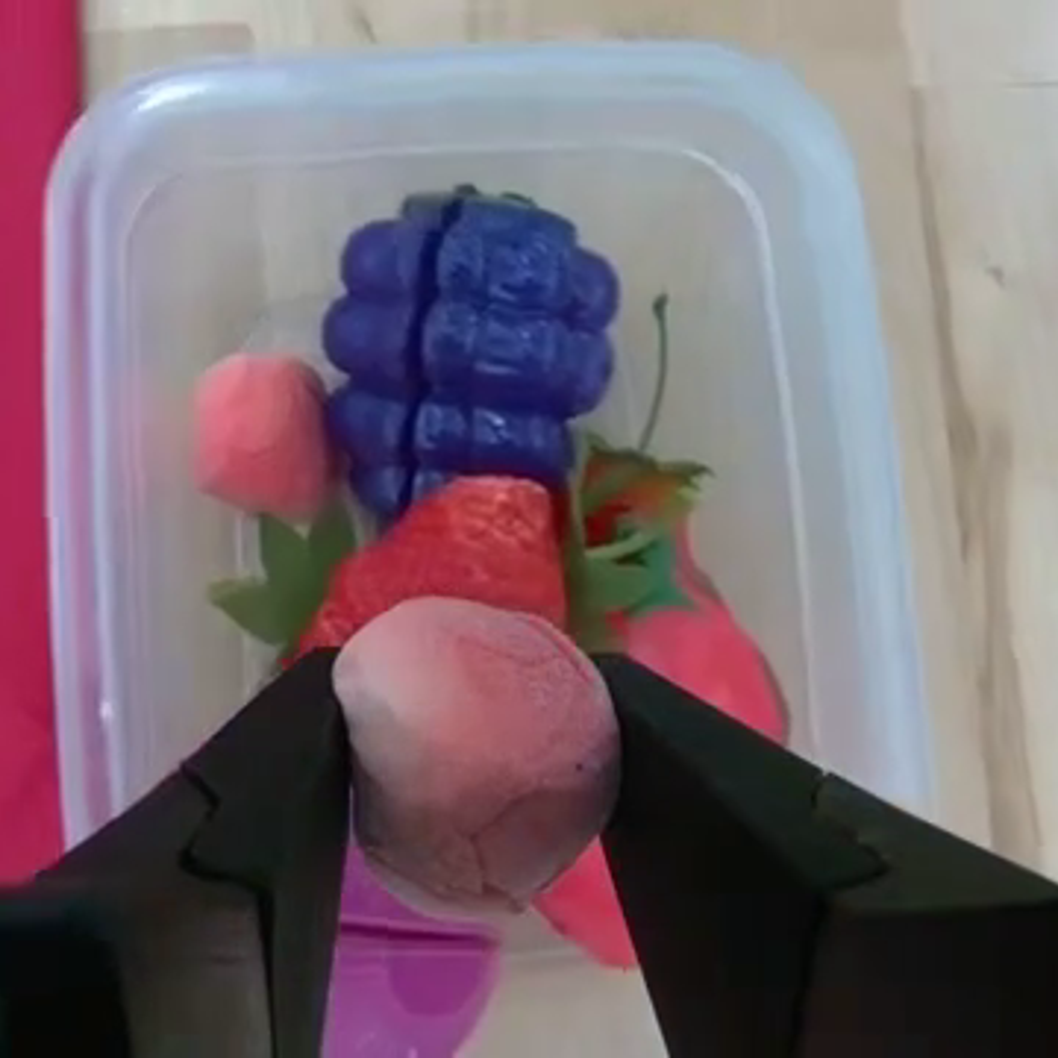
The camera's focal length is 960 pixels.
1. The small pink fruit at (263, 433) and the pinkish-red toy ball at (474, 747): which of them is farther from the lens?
The small pink fruit
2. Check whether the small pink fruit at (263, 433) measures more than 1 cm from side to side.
Yep
